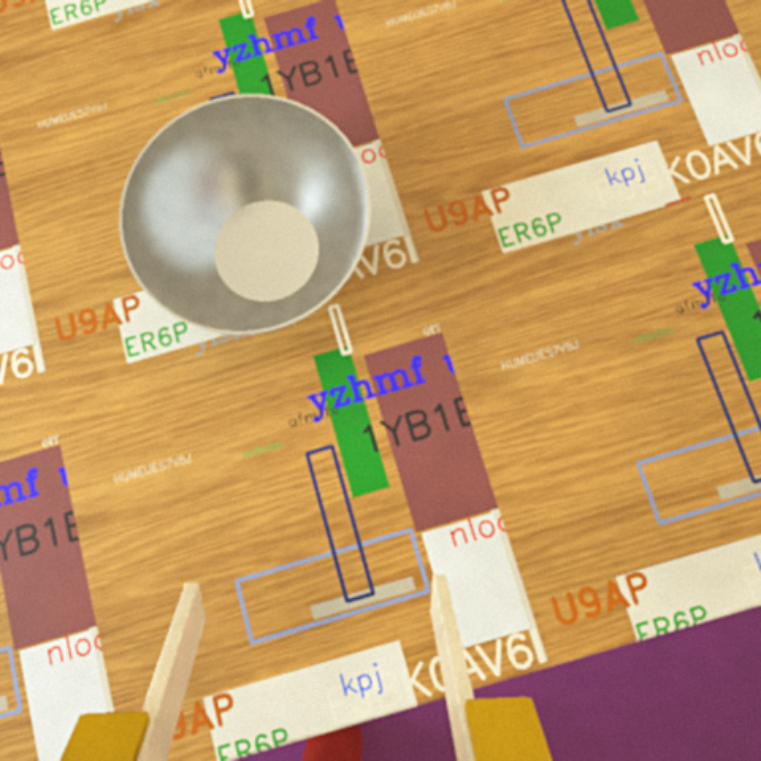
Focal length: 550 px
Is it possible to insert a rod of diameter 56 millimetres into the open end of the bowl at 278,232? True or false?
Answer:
true
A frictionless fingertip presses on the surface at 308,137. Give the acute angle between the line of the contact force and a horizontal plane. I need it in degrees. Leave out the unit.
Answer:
23
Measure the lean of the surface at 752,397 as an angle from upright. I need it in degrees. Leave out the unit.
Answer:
90
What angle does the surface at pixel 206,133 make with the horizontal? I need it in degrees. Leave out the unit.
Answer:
68
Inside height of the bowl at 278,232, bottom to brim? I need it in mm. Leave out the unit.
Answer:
40
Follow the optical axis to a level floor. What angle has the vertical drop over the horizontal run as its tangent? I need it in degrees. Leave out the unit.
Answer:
82
